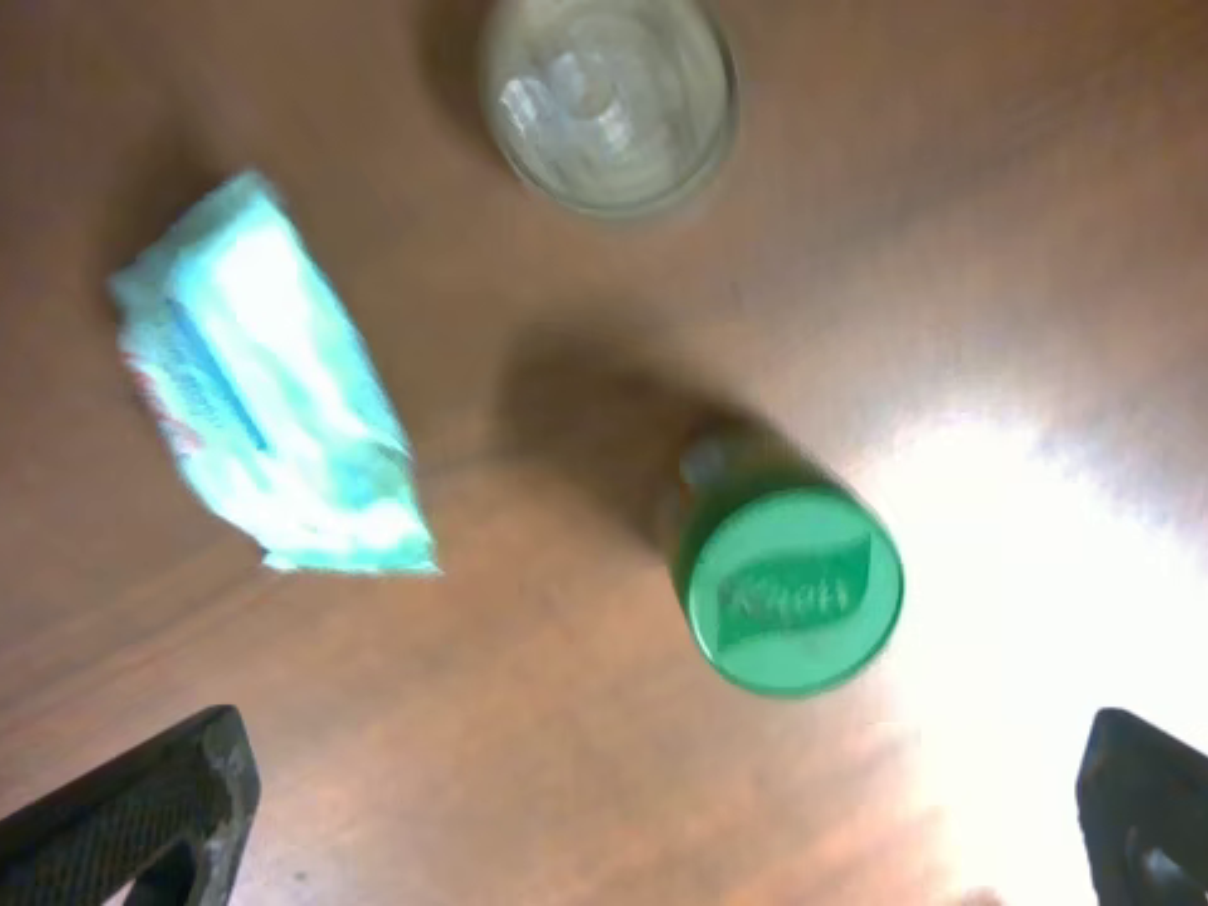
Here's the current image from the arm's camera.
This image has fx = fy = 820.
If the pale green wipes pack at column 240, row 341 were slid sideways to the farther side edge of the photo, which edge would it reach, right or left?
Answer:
right
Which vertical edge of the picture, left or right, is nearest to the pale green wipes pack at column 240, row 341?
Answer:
left
